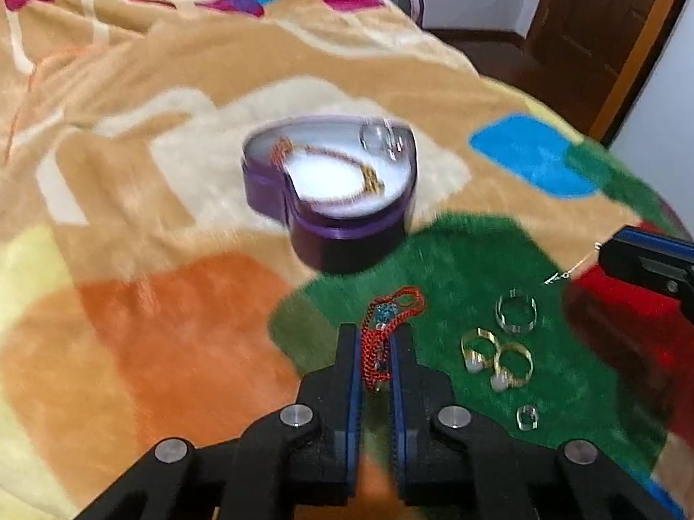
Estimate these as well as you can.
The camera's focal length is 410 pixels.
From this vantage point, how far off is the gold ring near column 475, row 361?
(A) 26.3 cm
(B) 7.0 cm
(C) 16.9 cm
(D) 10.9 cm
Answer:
(C)
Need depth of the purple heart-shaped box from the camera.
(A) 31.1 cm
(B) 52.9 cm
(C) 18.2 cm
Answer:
(C)
